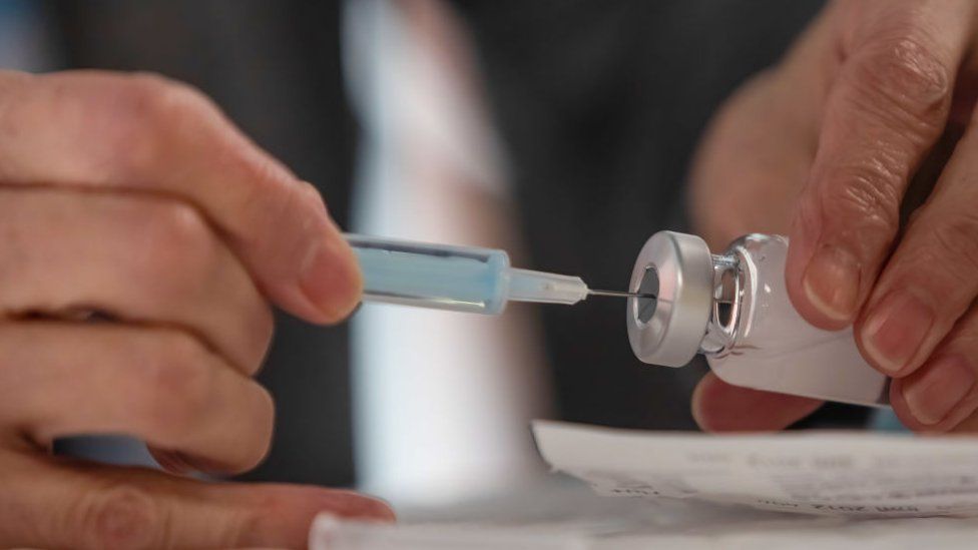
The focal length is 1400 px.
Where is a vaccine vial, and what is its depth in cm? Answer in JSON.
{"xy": [742, 322], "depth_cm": 19.9}
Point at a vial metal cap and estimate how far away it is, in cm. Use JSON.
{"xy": [672, 301], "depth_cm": 19.5}
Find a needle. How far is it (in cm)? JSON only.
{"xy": [619, 294], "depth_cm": 20.6}
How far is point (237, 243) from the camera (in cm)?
18.7
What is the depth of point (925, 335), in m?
0.199
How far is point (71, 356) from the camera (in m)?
0.181
